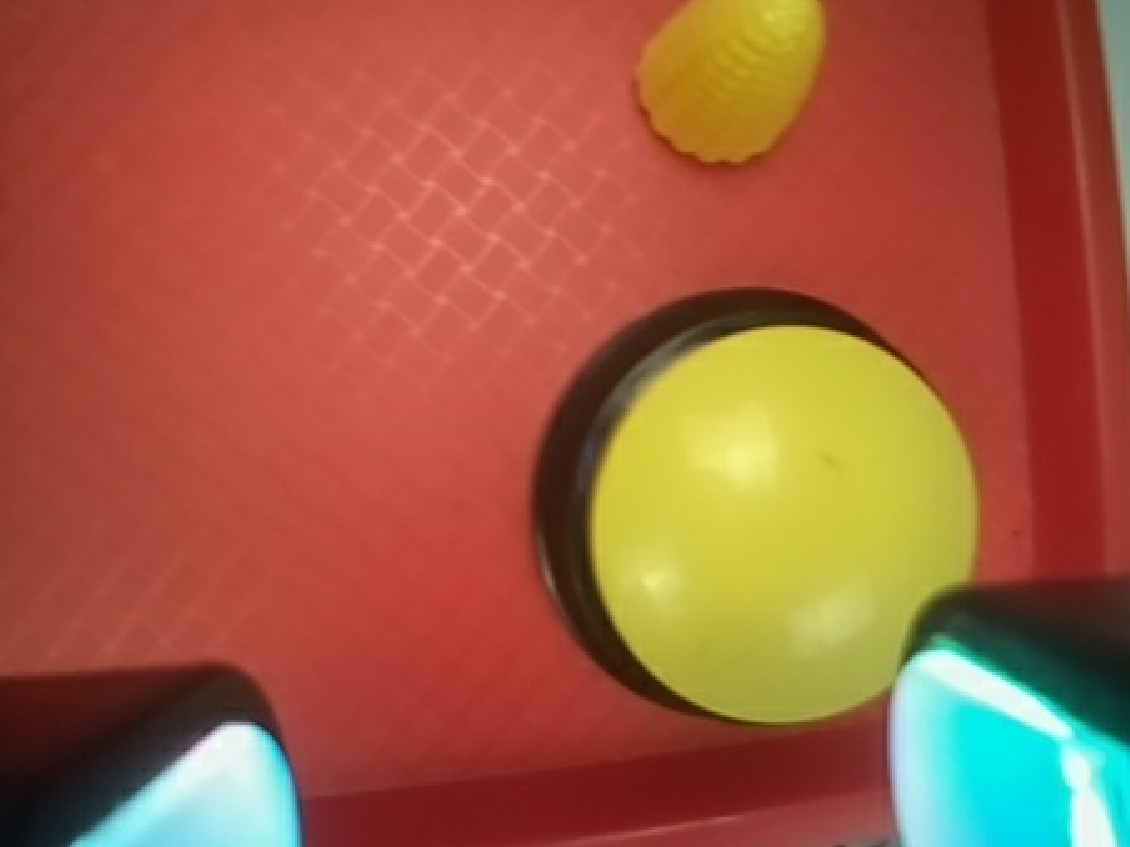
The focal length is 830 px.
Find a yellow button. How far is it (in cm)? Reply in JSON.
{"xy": [783, 488], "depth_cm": 13.6}
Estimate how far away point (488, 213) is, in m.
0.17
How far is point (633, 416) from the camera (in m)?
0.14
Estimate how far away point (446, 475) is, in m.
0.17
